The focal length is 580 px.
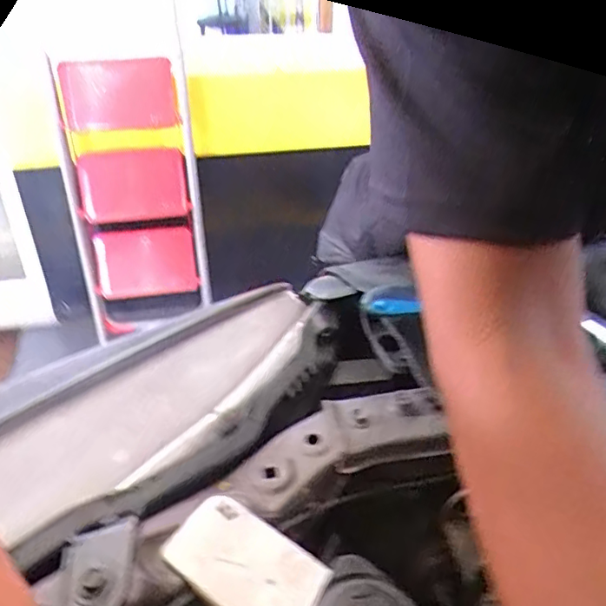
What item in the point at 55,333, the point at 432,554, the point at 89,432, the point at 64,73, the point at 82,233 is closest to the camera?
the point at 89,432

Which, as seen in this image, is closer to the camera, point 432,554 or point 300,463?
point 300,463

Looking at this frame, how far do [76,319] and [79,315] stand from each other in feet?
0.088

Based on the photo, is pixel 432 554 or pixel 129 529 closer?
pixel 129 529

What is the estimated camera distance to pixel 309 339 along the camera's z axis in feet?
1.568

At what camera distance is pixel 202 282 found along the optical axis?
76.06 inches

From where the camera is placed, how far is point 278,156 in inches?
92.66

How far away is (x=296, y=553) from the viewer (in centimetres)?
30.5

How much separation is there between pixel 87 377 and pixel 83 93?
4.922 ft

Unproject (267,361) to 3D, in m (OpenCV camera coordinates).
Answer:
(-0.028, 0.046, 0.454)

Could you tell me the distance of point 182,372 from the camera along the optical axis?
438 mm

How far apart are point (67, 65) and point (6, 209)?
570 millimetres

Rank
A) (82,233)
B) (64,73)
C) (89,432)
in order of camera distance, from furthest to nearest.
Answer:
(82,233), (64,73), (89,432)

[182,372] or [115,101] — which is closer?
[182,372]

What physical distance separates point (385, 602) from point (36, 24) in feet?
5.732

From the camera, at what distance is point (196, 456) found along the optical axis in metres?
0.365

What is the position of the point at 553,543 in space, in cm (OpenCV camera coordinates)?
(8.9, 8.6, 20.6)

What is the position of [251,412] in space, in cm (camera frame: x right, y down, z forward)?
(-3.5, 7.5, 39.7)

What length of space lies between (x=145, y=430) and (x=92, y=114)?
1535mm

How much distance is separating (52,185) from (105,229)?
30.9 cm

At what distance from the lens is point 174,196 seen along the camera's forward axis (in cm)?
185.9

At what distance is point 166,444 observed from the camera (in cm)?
37.1

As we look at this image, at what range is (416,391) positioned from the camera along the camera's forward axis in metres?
0.417
